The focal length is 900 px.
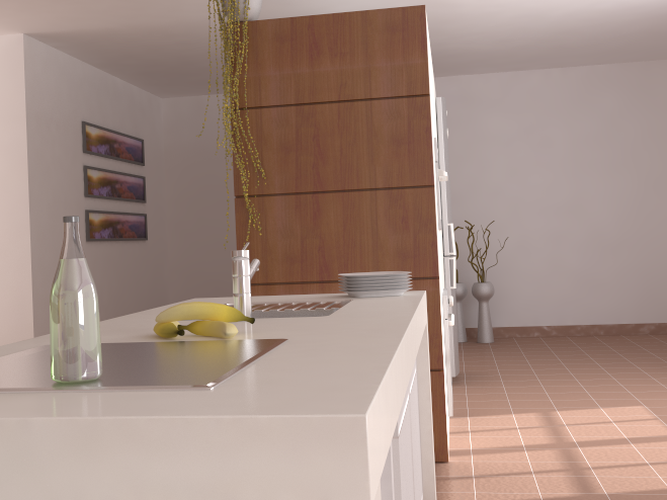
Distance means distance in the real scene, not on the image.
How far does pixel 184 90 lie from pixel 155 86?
0.38 meters

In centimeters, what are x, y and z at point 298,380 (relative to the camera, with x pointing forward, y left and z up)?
(121, 5, -17)

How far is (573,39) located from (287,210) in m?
4.13

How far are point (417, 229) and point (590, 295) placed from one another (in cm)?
496

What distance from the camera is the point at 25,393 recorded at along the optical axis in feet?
3.88

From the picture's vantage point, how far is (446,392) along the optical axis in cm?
446

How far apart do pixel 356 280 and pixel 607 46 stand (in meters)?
5.51

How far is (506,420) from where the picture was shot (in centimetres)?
480

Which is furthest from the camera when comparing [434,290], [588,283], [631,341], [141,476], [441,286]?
[588,283]

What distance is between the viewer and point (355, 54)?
3.97 metres

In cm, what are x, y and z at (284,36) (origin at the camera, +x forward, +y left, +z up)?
(402, 22, 96)

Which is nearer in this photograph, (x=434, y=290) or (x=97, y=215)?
(x=434, y=290)

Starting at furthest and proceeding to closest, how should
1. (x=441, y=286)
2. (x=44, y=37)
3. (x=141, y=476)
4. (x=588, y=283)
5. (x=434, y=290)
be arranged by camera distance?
(x=588, y=283) → (x=44, y=37) → (x=441, y=286) → (x=434, y=290) → (x=141, y=476)

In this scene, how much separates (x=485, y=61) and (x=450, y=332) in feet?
9.93

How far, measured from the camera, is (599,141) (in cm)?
843

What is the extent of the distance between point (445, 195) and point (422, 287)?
2064 millimetres

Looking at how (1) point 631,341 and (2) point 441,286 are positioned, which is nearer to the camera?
(2) point 441,286

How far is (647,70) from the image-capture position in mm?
8358

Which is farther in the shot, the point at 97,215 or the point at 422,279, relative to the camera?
the point at 97,215

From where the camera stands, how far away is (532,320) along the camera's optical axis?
336 inches

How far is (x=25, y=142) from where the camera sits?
5998 mm

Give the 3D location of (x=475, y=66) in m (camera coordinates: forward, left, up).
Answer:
(8.15, -1.28, 1.66)

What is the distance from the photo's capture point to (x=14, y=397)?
1.15m
